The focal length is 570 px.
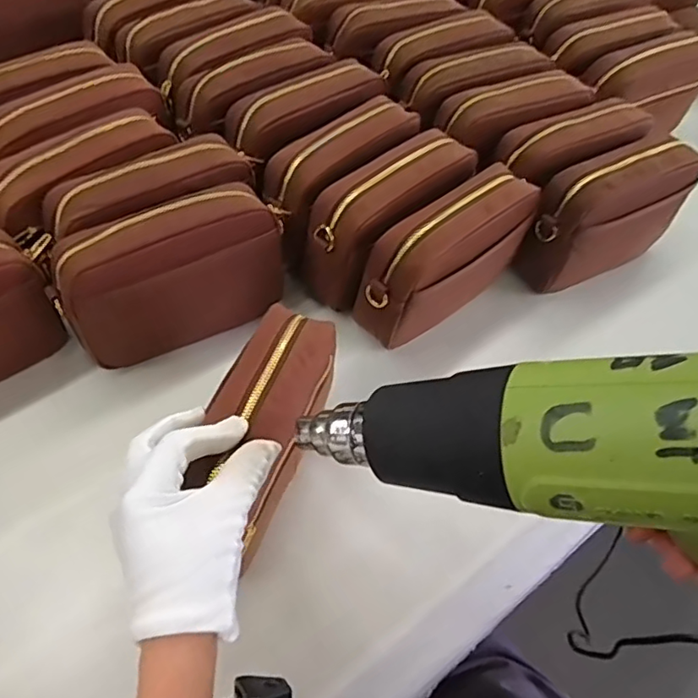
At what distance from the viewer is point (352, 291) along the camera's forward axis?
531 millimetres

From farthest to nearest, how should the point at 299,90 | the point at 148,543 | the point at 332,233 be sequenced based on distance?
the point at 299,90, the point at 332,233, the point at 148,543

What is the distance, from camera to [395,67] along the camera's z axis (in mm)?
657

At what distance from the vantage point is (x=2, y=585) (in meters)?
0.389

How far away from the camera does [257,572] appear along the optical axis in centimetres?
42.3

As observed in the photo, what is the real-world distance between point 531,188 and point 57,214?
0.415m

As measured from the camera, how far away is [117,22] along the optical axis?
2.115 feet

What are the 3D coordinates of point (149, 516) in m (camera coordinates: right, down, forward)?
(-0.108, 0.091, 0.296)

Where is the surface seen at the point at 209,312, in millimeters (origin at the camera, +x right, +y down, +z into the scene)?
(-116, -29, 466)

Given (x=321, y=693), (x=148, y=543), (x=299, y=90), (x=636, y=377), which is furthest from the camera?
(x=299, y=90)

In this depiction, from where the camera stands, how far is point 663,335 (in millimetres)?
947

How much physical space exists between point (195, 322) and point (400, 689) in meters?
0.320

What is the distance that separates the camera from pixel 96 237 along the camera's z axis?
44.5cm

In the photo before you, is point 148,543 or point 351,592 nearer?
point 148,543

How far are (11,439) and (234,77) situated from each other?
16.79 inches

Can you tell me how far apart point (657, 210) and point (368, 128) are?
0.301 metres

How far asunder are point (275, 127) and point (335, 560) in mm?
407

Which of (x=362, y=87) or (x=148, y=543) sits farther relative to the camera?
(x=362, y=87)

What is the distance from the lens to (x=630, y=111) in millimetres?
619

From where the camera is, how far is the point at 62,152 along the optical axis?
1.598 feet

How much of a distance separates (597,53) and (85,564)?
2.391ft

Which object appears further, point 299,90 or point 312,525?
point 299,90

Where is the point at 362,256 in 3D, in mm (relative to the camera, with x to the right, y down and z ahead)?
(11, -79, 506)
